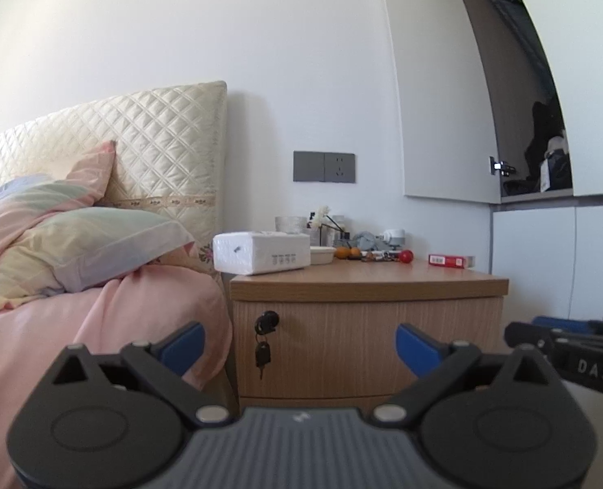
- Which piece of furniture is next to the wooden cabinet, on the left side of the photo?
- A bed is next to the wooden cabinet, on its left.
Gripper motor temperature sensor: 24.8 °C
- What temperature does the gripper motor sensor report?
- The gripper motor sensor reports a temperature of 24.8 °C.
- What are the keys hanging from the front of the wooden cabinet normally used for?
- They are normally used for locking and unlocking a lock.
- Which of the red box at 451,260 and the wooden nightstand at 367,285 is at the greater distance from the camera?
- The red box is farther.
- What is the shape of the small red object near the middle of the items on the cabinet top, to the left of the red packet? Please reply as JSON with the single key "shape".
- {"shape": "round"}
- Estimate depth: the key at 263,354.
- Somewhere near 34.8cm.
